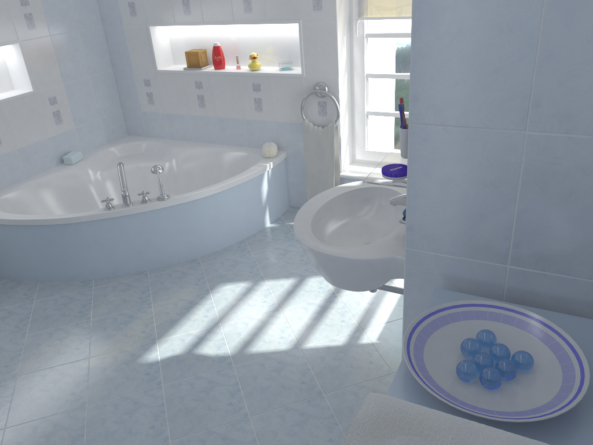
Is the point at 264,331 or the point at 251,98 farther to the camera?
the point at 251,98

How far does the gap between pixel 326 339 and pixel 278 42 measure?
7.06ft

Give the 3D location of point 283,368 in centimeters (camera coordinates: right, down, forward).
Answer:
(-6, 68, 240)

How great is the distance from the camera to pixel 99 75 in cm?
406

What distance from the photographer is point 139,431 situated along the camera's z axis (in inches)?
83.7

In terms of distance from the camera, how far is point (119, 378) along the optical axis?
7.92 feet

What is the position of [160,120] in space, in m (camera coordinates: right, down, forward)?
(-1.11, -0.83, 4.18)

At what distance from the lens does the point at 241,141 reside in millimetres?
3905

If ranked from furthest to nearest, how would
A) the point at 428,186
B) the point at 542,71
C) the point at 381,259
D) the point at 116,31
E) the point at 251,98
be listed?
1. the point at 116,31
2. the point at 251,98
3. the point at 381,259
4. the point at 428,186
5. the point at 542,71

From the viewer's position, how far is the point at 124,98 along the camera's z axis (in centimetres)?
426

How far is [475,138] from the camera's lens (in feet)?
3.74

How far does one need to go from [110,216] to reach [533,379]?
8.51ft

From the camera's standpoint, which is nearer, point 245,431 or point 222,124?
point 245,431

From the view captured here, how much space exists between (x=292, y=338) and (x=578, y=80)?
6.20 feet

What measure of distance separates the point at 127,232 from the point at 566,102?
8.64 ft

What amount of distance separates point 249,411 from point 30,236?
71.5 inches

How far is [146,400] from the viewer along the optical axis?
228 cm

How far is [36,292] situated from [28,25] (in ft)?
5.94

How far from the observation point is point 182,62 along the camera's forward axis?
13.3 ft

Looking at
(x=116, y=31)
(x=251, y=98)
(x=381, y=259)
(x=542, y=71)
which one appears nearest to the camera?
(x=542, y=71)

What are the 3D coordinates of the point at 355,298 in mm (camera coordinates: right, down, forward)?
(329, 419, 2847)

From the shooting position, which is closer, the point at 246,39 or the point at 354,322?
the point at 354,322

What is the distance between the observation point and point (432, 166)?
3.98 ft
